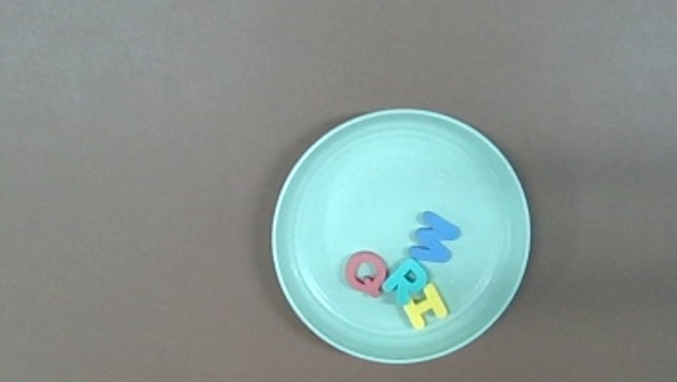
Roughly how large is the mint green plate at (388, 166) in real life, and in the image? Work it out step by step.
True size ~ 20.0 cm
Opposite edges: (272, 236), (531, 236)
Size in the image = 531 - 272 = 259 px
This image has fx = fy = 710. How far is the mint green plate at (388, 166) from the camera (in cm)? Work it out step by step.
Distance from the camera = focal length * true size / size in the image = 710 * 20.0 / 259 = 54.8 cm
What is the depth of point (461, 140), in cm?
54.2
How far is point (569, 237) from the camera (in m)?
0.58
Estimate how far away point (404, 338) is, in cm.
58.4
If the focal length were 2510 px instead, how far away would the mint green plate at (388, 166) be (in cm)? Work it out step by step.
Distance from the camera = focal length * true size / size in the image = 2510 * 20.0 / 259 = 193.8 cm
